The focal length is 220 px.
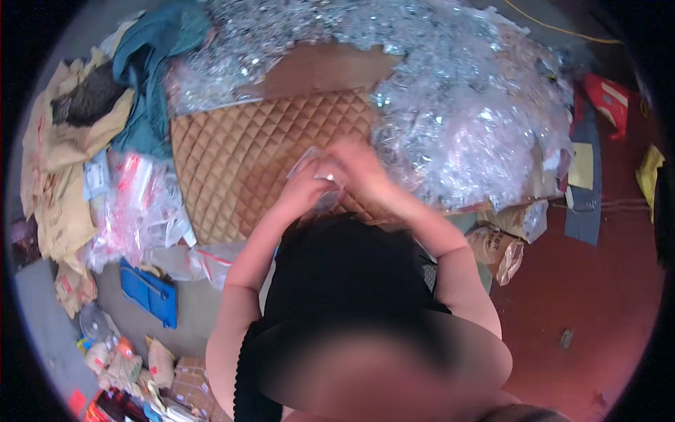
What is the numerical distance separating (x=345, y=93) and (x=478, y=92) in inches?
18.21

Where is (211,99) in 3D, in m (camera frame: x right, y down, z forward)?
(-0.400, -0.358, 0.505)

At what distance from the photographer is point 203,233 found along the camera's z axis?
0.60m

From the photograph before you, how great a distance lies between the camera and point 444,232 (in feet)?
1.23

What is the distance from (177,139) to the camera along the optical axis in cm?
45.2

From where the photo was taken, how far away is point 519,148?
24.28 inches

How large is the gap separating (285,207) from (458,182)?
544mm

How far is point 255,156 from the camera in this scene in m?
0.59

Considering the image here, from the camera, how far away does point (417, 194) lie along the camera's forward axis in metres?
0.65

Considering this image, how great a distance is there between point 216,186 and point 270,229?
33.4 centimetres

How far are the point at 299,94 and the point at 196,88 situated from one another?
0.33 metres

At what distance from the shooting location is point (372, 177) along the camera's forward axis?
1.144ft

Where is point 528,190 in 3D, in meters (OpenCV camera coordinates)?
(0.897, -0.122, 0.742)

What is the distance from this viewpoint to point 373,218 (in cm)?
67.4

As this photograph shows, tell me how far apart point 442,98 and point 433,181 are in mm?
270

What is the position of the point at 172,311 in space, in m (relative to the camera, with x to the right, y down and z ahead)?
(-1.445, 0.817, 1.294)

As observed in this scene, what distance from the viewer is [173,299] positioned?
1.28 m
